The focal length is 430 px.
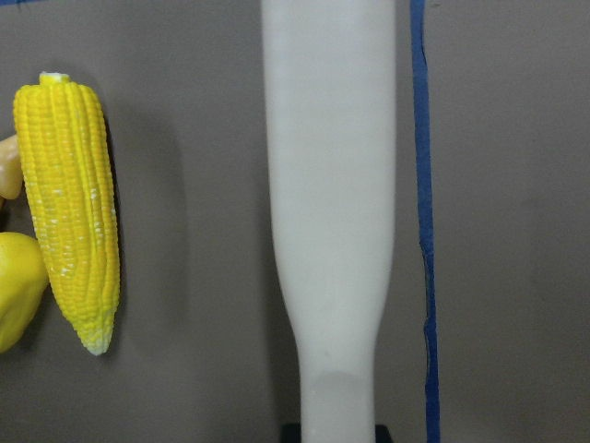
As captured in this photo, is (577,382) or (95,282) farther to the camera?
(577,382)

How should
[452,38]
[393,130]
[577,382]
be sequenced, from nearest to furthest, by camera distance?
[393,130] → [452,38] → [577,382]

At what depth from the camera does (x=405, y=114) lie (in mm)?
289

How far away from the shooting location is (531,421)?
0.317 meters

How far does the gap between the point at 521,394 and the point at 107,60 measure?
383mm

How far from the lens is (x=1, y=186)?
0.958ft

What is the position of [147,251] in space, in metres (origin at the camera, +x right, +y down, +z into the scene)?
(-0.109, 0.023, 0.315)

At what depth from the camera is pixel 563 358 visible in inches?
12.18

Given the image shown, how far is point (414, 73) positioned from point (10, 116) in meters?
0.285

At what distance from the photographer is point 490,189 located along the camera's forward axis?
0.294 meters

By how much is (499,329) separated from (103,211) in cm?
28.9

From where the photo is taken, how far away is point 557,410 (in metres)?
0.315

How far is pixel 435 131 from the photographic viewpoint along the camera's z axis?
0.289m

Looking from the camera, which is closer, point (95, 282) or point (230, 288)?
point (95, 282)

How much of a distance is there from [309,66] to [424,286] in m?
0.234

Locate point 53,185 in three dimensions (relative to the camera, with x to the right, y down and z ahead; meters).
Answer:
(-0.151, -0.022, 0.265)

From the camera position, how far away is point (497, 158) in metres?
0.290

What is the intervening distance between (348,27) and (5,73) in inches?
11.70

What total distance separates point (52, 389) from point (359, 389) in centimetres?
31.4

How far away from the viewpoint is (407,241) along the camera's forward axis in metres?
0.303

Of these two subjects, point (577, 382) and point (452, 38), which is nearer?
point (452, 38)

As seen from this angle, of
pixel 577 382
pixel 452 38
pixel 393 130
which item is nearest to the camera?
pixel 393 130

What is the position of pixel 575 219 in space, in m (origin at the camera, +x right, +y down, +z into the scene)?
(0.193, -0.001, 0.293)
